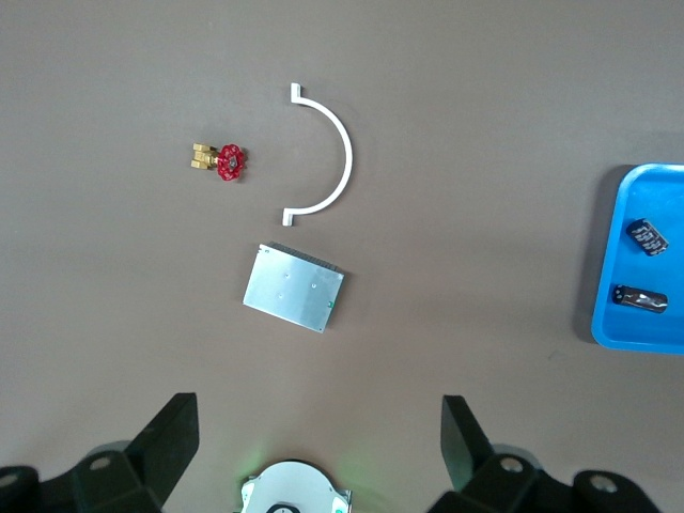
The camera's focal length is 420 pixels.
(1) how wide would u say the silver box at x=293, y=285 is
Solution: 0.130 m
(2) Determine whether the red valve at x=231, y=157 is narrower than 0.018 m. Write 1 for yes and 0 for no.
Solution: 0
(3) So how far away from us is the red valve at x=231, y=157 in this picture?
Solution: 0.583 m
